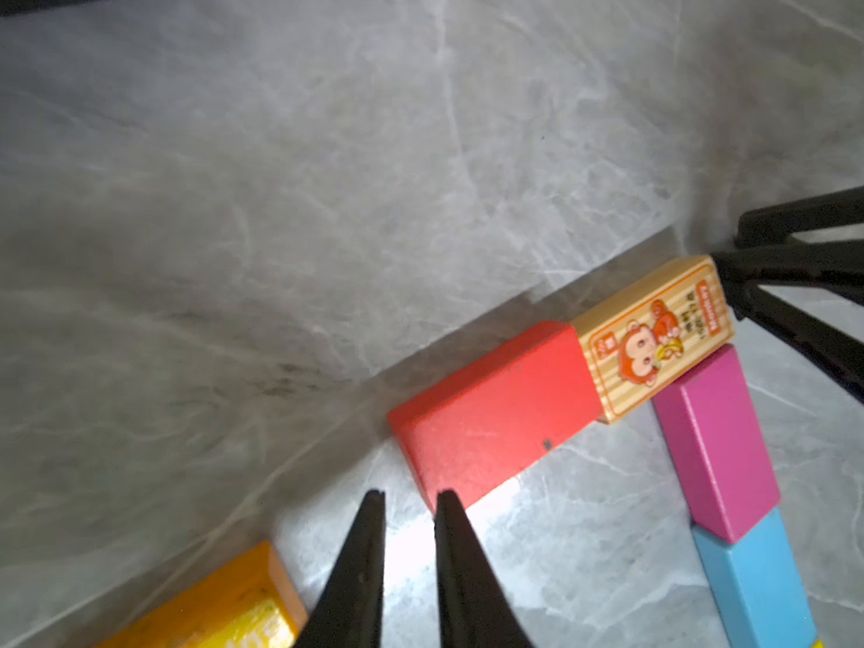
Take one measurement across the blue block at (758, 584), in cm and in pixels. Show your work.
Actual size ~ 3.2 cm
Opposite edges: (714, 598), (798, 572)
Size in pixels = sqrt((798 - 714)**2 + (598 - 572)**2) = 88 px
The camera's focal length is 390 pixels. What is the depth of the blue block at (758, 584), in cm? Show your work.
Distance = focal length * actual size / size in pixels = 390 * 3.2 / 88 = 14.2 cm
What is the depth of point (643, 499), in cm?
14.5
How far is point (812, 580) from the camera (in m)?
0.17
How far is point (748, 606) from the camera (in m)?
0.14
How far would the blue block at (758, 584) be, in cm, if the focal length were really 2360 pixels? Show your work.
Distance = focal length * actual size / size in pixels = 2360 * 3.2 / 88 = 85.8 cm
